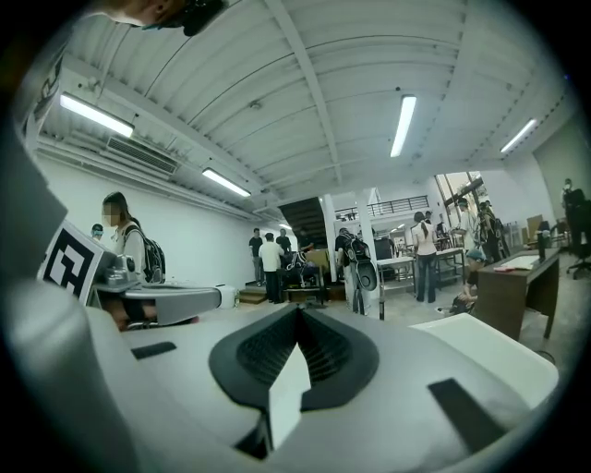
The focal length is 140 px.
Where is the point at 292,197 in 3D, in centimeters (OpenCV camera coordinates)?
(-12.3, -97.3, 367.7)

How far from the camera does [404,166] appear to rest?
105.58 inches

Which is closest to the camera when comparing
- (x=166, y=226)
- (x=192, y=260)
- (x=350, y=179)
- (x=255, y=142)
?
(x=255, y=142)

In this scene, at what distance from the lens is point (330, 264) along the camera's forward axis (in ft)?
11.057

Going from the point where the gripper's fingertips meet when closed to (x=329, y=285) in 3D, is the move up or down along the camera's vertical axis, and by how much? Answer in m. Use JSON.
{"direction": "down", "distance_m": 1.204}

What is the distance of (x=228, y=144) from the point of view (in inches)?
73.55

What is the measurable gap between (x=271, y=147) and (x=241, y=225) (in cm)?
294.8

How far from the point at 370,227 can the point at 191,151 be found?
12.399 feet

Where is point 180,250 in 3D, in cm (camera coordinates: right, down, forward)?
(-255.2, 38.3, 253.3)

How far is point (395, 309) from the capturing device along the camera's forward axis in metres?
1.906

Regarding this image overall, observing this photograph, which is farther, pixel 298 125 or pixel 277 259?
pixel 277 259

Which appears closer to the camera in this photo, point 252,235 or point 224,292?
point 224,292

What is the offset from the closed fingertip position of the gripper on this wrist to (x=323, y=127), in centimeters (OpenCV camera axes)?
(40.5, -161.9, 165.9)

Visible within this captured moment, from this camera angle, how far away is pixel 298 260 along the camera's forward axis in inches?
116.06

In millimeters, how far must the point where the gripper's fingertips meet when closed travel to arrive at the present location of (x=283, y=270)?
2940

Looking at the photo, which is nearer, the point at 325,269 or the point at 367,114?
the point at 367,114

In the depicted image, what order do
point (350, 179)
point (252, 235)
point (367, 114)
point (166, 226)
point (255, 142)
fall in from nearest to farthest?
1. point (367, 114)
2. point (255, 142)
3. point (166, 226)
4. point (350, 179)
5. point (252, 235)

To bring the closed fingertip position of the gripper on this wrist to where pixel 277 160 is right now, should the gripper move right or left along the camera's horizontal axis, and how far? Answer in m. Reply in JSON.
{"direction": "left", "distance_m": 0.357}

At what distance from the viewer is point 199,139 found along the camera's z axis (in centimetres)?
152.7

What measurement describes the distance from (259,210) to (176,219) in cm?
216.3

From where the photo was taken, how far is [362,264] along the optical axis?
1939mm

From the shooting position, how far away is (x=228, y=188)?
3.164 m

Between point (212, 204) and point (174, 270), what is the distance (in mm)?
1739

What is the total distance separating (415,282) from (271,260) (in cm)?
305.4

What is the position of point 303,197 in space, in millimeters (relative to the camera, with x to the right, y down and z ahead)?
(170, -946, 3576)

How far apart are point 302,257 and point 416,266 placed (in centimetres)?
225.1

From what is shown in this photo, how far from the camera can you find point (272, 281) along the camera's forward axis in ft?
10.374
